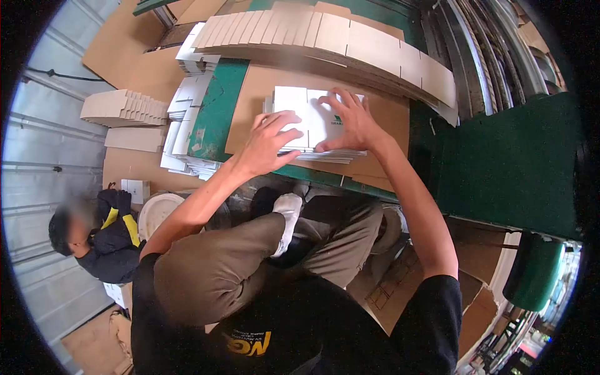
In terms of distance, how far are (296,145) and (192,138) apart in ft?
1.017

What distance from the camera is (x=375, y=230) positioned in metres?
0.622

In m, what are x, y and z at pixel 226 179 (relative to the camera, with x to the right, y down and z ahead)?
(-0.127, -0.012, 0.328)

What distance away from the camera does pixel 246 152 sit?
33.7 cm

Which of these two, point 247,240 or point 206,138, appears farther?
point 206,138

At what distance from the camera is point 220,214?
871 millimetres

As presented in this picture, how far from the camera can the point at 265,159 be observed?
350mm

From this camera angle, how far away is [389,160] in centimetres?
30.3

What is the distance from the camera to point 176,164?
2.406 ft

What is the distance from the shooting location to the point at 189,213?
29.8 centimetres

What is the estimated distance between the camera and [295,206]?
2.154ft

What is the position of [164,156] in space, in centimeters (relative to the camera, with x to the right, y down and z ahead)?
(-61.0, -13.5, 72.6)

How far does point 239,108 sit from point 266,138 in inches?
8.55

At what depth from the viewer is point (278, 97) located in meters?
0.387

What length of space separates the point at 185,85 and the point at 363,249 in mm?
1059

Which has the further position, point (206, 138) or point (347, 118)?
point (206, 138)

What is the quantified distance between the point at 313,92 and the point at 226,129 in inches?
9.68

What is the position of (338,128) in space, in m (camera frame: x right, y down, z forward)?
(0.085, -0.119, 0.373)

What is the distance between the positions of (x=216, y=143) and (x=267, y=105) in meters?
0.175

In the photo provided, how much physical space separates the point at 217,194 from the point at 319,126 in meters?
0.253
